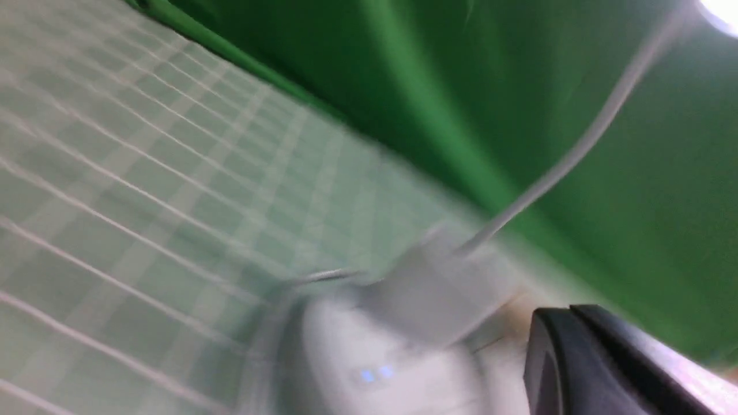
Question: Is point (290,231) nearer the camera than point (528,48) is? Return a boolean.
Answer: true

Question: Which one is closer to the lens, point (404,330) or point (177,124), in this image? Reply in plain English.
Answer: The closer one is point (404,330).

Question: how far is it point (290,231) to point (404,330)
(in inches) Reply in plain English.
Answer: Approximately 5 inches.

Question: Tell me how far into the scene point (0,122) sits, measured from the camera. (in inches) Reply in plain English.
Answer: Maybe 12 inches.

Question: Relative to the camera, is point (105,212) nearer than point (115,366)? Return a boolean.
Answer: false

